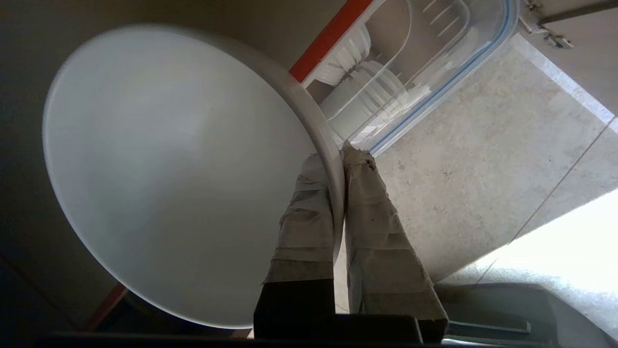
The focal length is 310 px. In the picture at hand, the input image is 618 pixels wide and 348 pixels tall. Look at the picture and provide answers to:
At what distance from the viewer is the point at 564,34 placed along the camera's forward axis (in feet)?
1.15

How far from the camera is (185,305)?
0.532ft

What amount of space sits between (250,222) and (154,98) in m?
0.08

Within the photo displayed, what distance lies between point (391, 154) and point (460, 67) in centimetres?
37.5

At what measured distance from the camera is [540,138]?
566 millimetres

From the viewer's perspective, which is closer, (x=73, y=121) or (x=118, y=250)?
(x=73, y=121)

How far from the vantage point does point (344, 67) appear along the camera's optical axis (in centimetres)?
36.7

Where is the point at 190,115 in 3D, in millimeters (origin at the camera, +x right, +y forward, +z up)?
(-63, 161, 32)

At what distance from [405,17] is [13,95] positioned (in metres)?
0.38

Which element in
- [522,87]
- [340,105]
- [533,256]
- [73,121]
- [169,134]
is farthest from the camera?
[533,256]

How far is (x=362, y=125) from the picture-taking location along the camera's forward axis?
37.1 centimetres

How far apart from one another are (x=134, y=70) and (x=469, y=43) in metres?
0.30

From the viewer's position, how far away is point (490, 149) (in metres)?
0.60

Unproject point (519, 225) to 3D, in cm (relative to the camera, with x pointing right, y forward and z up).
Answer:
(43.1, 62.9, -10.0)

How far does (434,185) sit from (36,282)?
669 millimetres

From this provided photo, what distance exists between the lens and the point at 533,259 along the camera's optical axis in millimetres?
642

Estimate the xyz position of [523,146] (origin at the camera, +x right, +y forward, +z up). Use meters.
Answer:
(0.404, 0.580, 0.058)

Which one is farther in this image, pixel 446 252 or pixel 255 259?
pixel 446 252

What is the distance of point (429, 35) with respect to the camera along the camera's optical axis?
32.6 centimetres

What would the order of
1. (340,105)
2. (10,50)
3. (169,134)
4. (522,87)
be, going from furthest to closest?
(522,87)
(340,105)
(10,50)
(169,134)

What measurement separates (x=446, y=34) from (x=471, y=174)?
15.64 inches

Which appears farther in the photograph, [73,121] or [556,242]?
[556,242]

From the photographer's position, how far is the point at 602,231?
1.899 ft
